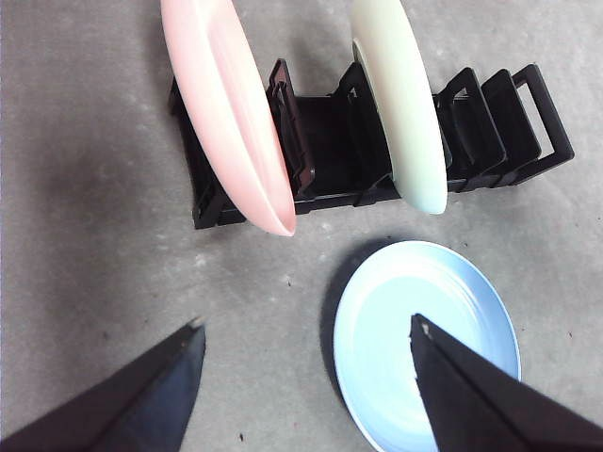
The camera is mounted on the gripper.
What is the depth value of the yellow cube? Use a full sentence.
I can't see the yellow cube here.

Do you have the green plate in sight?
Yes.

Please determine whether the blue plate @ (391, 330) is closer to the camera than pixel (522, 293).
Yes.

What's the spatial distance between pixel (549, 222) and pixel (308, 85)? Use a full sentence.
From pixel (549, 222) to pixel (308, 85) it is 34.2 cm.

